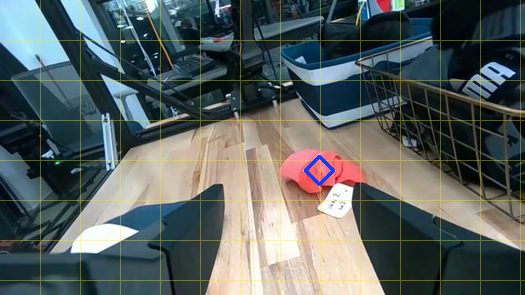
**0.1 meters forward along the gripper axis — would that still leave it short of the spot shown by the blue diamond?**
yes

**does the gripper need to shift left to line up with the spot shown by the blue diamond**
no

